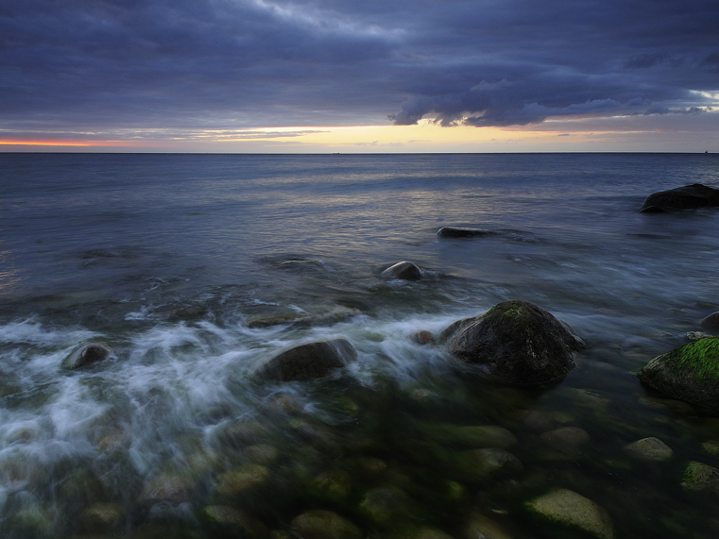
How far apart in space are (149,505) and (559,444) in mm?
3375

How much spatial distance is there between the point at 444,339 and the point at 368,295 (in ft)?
7.78

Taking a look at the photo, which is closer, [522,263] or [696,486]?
[696,486]

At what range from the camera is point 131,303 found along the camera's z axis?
302 inches

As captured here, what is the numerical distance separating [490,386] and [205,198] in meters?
25.2

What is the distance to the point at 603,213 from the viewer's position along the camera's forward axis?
21119 millimetres

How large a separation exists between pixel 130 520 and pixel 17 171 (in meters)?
68.8

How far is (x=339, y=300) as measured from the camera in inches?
313

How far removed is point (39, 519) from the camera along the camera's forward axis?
127 inches

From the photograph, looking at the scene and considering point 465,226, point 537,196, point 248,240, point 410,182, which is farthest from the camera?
point 410,182

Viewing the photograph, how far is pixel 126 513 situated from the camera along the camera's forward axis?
10.7 feet

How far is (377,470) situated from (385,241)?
10.6 meters

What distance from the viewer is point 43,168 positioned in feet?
217

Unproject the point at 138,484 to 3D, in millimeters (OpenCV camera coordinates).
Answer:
(-1728, 1683, 3549)

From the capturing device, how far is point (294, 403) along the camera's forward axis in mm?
4674

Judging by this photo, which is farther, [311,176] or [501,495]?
[311,176]

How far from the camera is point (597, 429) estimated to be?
4.22m

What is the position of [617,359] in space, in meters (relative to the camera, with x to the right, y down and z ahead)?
(3.21, 1.12, 5.68)

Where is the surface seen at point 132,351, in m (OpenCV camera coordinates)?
(-2.91, 1.06, 5.84)

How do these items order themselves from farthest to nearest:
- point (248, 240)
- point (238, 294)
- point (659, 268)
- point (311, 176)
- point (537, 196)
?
point (311, 176), point (537, 196), point (248, 240), point (659, 268), point (238, 294)

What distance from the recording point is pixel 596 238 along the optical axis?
578 inches

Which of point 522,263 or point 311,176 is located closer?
point 522,263

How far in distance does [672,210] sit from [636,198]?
311 inches
